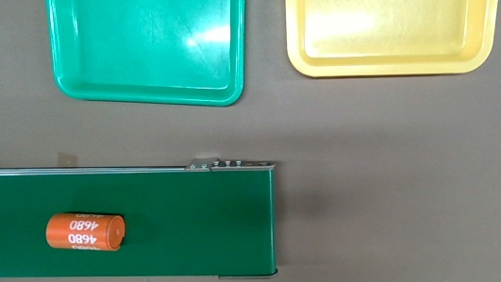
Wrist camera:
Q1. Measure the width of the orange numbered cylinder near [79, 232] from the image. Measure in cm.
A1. I'd put it at 4.6 cm.

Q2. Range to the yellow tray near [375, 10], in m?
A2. I'd estimate 0.481 m.

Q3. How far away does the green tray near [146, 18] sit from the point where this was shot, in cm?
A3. Around 48.7 cm.

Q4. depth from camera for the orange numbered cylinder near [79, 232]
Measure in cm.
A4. Somewhere near 45.6 cm.

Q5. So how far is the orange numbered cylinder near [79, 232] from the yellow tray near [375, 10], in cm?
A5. Straight line: 47.7 cm.

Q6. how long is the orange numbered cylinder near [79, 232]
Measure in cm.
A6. 9.3 cm end to end.

